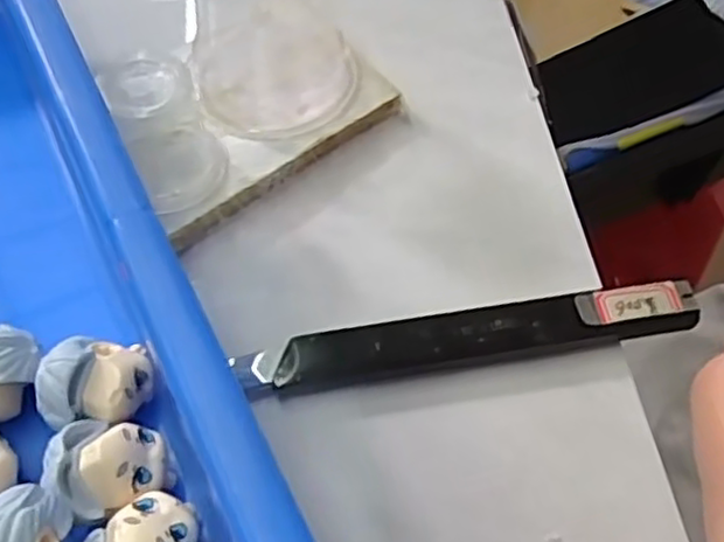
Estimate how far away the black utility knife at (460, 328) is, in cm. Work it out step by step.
Opposite edges: (276, 363), (694, 304)
Actual span across the line of sight ≈ 12.0 cm
Apparent span = √((694 − 276)² + (363 − 304)²) = 422 px
Focal length ≈ 770 px
Depth = focal length × actual span ÷ apparent span = 770 × 12.0 ÷ 422 = 21.9 cm
